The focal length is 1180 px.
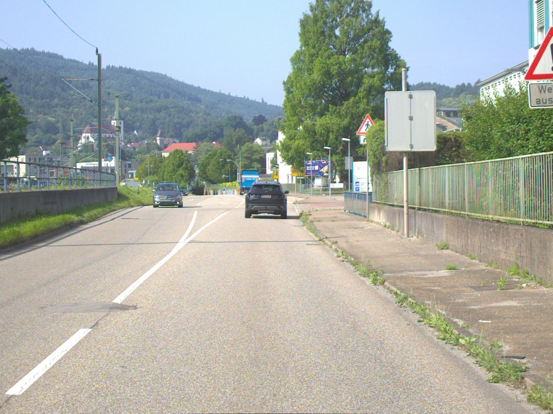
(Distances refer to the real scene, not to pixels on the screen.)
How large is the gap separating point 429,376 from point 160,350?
8.72 feet

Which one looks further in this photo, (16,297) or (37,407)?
(16,297)

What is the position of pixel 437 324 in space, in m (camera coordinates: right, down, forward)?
(1.75, 1.27, 12.90)

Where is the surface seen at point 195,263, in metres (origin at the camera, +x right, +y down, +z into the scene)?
(-1.57, 1.10, 23.09)

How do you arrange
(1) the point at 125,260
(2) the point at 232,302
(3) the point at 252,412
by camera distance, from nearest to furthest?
1. (3) the point at 252,412
2. (2) the point at 232,302
3. (1) the point at 125,260

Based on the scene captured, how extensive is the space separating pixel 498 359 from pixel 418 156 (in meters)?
20.4

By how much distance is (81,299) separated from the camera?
1587cm

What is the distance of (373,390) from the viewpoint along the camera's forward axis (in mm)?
9079

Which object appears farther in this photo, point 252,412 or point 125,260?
point 125,260

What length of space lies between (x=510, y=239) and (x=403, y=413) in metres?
11.6

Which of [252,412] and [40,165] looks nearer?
[252,412]

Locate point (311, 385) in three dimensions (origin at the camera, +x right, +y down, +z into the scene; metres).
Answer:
(0.27, 1.38, 9.23)

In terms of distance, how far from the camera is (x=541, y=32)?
38.7m

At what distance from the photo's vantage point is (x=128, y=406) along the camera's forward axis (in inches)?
325

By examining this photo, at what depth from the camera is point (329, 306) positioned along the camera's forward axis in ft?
49.8

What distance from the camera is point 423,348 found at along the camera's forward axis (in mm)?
11283

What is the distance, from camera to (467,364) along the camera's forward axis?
1041cm

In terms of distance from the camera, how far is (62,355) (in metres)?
10.6

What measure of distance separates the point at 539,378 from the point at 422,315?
5117mm

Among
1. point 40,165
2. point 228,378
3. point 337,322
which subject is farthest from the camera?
point 40,165

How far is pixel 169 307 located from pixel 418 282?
15.7 feet

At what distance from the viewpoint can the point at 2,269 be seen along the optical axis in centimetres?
2137

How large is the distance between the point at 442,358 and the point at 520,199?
30.0ft
